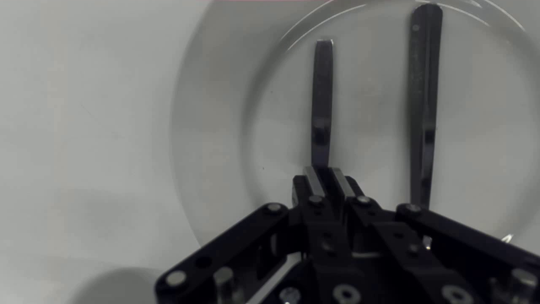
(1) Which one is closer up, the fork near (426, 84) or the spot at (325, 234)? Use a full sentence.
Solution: Out of the fork near (426, 84) and the spot at (325, 234), closest to the camera is the spot at (325, 234).
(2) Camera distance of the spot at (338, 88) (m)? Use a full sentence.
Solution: Measured from the camera, the spot at (338, 88) is 0.174 m away.
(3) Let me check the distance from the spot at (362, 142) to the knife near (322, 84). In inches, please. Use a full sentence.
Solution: The vector from the spot at (362, 142) to the knife near (322, 84) has a length of 1.7 in.
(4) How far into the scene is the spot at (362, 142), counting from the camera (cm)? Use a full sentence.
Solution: From the lens, the spot at (362, 142) is about 17.8 cm away.
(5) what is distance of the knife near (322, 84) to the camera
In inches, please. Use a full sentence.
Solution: The estimated depth of the knife near (322, 84) from the camera is 6.8 in.
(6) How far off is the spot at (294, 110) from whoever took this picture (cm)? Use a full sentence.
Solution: Seen from the camera, the spot at (294, 110) lies at a depth of 17.9 cm.
